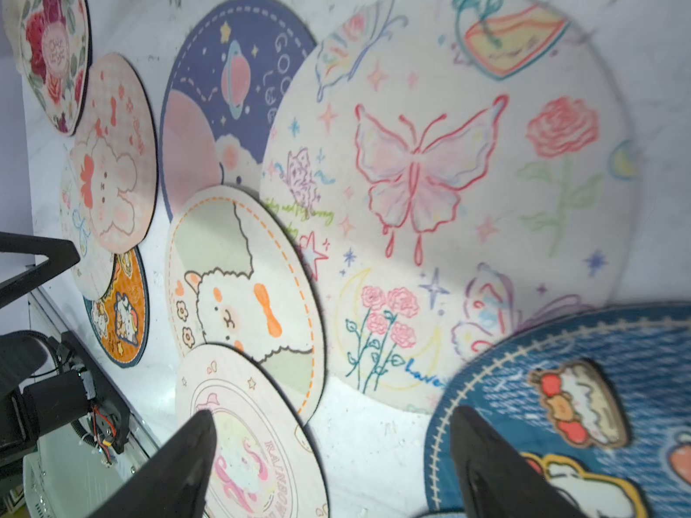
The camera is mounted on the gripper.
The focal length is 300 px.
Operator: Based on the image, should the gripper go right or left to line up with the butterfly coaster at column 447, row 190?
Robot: right
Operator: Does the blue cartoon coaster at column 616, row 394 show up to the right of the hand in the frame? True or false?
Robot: true
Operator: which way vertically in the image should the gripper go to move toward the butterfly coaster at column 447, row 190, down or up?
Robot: up
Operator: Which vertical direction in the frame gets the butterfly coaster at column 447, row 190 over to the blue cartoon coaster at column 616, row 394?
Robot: down
